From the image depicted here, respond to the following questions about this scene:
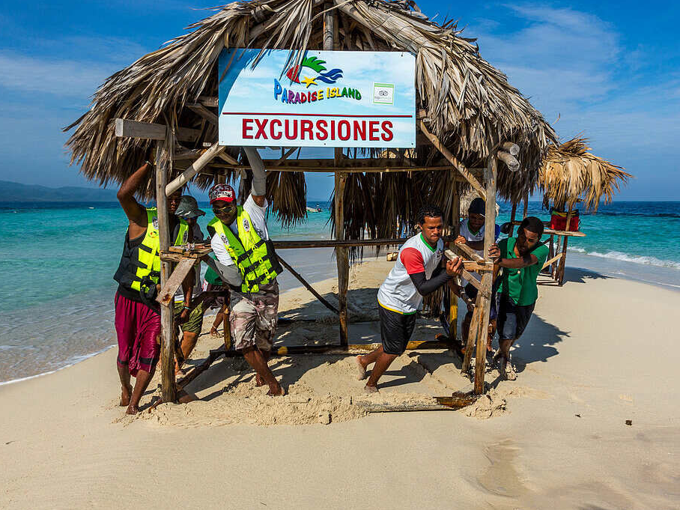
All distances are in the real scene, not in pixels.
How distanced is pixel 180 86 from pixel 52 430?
302 centimetres

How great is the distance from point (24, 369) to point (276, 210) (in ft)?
12.4

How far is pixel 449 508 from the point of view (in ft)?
8.92

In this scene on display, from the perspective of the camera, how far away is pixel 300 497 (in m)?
2.86

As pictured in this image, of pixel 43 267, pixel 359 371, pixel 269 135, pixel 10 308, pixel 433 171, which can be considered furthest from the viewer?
pixel 43 267

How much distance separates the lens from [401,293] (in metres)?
3.87

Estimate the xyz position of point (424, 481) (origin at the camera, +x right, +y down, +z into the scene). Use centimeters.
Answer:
(57, 151, 298)

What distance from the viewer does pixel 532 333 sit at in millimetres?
6378

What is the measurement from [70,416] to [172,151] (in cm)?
250

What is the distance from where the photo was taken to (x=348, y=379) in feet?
15.1

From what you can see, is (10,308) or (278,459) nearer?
(278,459)

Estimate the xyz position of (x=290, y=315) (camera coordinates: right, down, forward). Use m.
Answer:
(-0.81, 1.00, 7.41)

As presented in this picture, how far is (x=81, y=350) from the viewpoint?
639 centimetres

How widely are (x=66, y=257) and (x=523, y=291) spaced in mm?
17598

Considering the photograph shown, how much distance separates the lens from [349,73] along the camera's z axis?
12.4 ft

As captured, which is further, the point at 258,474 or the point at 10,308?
the point at 10,308

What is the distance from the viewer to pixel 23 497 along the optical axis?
2.92 meters

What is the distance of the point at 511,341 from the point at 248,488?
3.00m

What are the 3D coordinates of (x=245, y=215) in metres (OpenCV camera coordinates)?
(-0.81, -0.34, 3.87)

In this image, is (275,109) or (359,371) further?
(359,371)

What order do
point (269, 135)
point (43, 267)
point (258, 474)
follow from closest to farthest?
point (258, 474)
point (269, 135)
point (43, 267)

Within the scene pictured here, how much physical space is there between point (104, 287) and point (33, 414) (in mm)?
7572

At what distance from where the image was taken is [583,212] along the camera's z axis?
10584 mm
